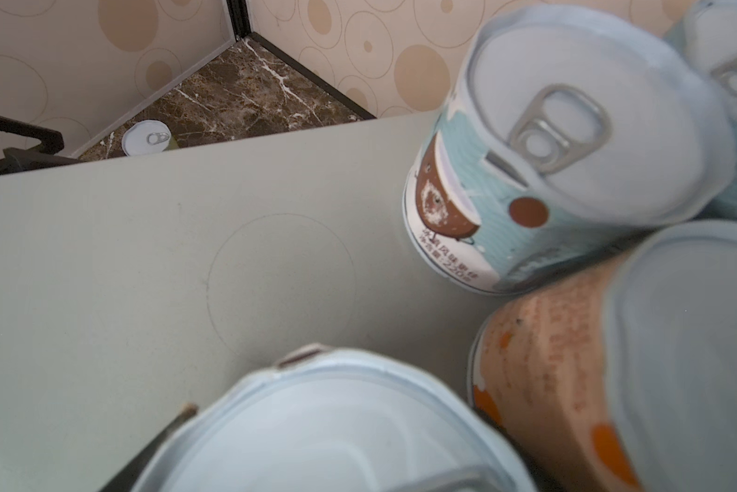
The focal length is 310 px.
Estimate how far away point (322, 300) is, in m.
0.126
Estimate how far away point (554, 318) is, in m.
0.083
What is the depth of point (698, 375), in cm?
6.3
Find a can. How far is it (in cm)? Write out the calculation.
Location: (579, 146)
Edge pixels: (498, 17), (601, 249)
Span in the image = sqrt((601 - 498)^2 + (249 - 17)^2) = 254 px
Actual span ≈ 7.3 cm
Distance = focal length * actual span / span in the image = 310 * 7.3 / 254 = 8.9 cm
